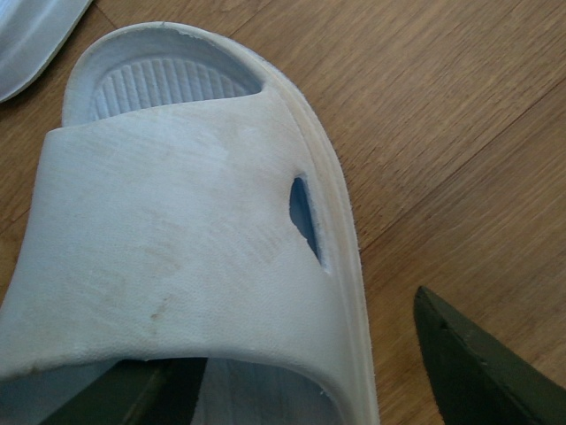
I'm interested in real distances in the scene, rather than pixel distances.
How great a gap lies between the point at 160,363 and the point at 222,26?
0.423ft

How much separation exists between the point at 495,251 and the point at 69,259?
121 mm

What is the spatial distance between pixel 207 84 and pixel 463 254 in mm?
99

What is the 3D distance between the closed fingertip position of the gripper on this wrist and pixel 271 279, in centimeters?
3.2

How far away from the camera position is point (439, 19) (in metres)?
0.129

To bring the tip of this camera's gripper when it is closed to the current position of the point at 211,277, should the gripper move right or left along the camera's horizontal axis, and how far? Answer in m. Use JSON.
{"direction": "left", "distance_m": 0.021}

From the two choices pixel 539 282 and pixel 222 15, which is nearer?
pixel 539 282

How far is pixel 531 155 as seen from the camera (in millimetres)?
118

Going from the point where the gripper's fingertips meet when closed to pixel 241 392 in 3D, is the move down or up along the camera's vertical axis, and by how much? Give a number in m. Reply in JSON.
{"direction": "down", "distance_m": 0.028}

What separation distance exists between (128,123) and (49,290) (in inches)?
1.53

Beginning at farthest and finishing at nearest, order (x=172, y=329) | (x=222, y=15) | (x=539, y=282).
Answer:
(x=222, y=15) → (x=539, y=282) → (x=172, y=329)

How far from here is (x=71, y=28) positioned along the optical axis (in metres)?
0.148

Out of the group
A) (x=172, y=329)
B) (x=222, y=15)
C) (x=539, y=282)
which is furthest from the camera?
(x=222, y=15)

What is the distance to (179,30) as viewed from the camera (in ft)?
0.356

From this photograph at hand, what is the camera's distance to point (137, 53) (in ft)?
0.374

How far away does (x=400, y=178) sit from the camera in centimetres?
12.4

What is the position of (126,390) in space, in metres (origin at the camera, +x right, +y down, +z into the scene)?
(-0.028, 0.031, 0.062)

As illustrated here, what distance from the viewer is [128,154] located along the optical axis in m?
0.077

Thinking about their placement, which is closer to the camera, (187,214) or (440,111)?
(187,214)

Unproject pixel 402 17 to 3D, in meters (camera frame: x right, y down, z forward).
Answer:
(0.045, -0.075, 0.131)

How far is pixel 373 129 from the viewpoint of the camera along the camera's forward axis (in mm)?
127

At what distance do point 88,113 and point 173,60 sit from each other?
3.6 cm

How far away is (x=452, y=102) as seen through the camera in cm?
12.4

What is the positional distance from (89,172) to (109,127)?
0.011m

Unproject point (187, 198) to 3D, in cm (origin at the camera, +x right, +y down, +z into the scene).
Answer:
(-2.0, -0.4, 7.2)

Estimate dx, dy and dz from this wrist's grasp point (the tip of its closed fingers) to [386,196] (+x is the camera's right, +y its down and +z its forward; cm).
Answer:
(2.9, -3.0, 2.4)

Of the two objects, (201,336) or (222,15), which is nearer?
(201,336)
